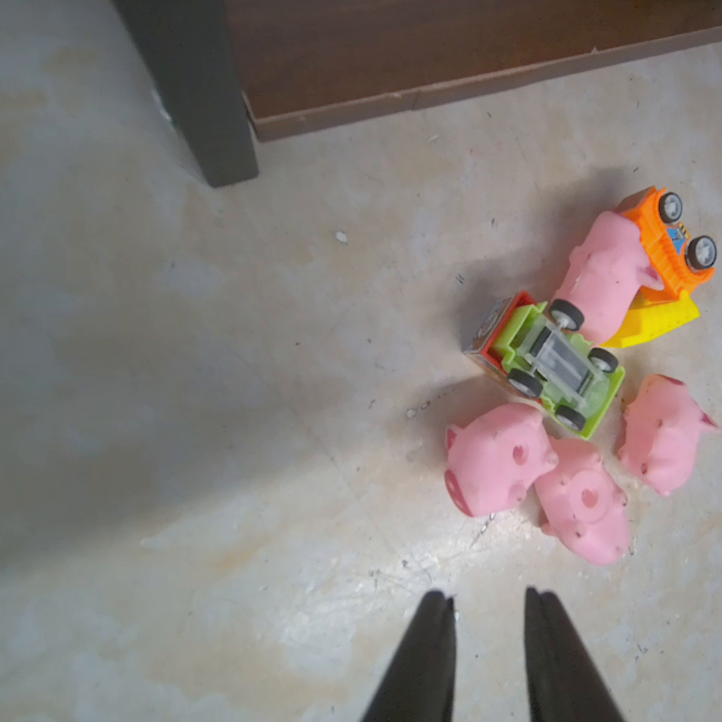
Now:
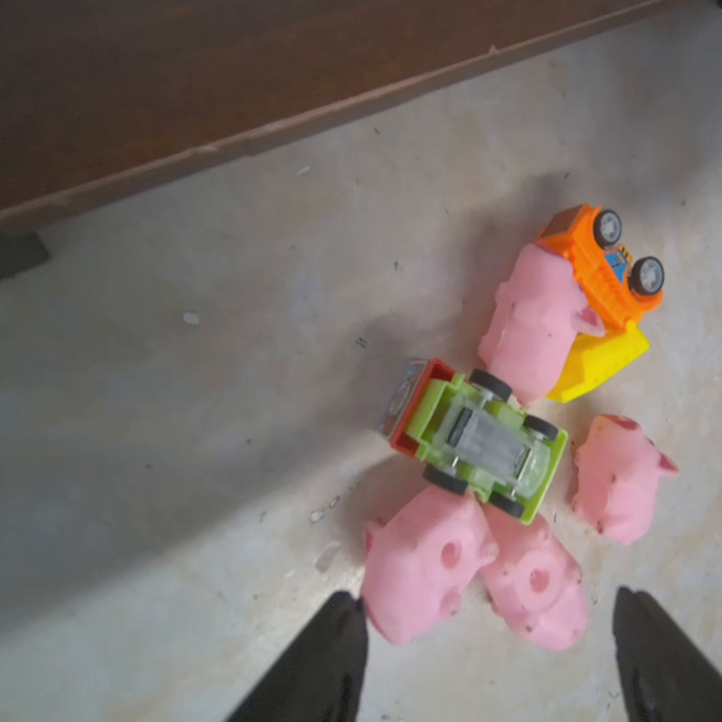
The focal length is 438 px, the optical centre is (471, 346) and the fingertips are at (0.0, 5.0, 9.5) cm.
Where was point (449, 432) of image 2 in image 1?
[531, 345]
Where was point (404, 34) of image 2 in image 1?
[532, 32]
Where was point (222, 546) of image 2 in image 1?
[339, 420]
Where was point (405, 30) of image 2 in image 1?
[533, 29]
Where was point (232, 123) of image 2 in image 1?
[412, 80]
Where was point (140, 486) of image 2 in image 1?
[290, 358]
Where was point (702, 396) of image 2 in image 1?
out of view
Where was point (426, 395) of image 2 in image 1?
[514, 316]
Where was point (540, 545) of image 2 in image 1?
[592, 467]
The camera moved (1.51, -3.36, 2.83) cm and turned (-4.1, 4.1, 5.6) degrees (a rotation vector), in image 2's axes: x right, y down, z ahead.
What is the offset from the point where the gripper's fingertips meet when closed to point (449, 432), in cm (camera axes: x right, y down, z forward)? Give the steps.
Same point in image 1: (531, 345)
Lens distortion: small
Corrected for the turn = (531, 345) rotated by (4.1, -4.1, -5.6) degrees = (498, 309)
Disparity in y = 309 - 432 = -123 px
Pixels from centre = 309 - 346 = -37 px
Depth = (focal length * move down - pixels from centre * move ahead) / disparity = (438 * (-3.36) - (-37) * 2.83) / (-123) = (-1471.68 - (-104.71)) / (-123) = -1366.97 / (-123) = 11.1 cm
Right of the camera ≈ -0.6 cm
Down from the camera ≈ 2.0 cm
Offset = (right, down, depth) - fingertips = (-0.6, 2.0, 11.1) - (0.0, 5.0, 9.5) = (-0.6, -3.0, 1.6) cm
Is that point where the fingertips would close? no
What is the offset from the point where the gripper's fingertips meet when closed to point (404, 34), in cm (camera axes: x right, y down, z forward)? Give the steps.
Same point in image 1: (532, 32)
Lens distortion: small
Corrected for the turn = (532, 32) rotated by (4.1, -4.1, -5.6) degrees = (469, -20)
Disparity in x = 469 - 404 = 65 px
Pixels from centre = 469 - 471 = -2 px
Depth = (focal length * move right - pixels from centre * move ahead) / disparity = (438 * 1.51 - (-2) * 2.83) / 65 = (661.38 - (-5.66)) / 65 = 667.04 / 65 = 10.3 cm
Right of the camera ≈ -1.6 cm
Down from the camera ≈ -6.9 cm
Offset = (right, down, depth) - fingertips = (-1.6, -6.9, 10.3) - (0.0, 5.0, 9.5) = (-1.6, -11.9, 0.8) cm
Is that point where the fingertips would close? no
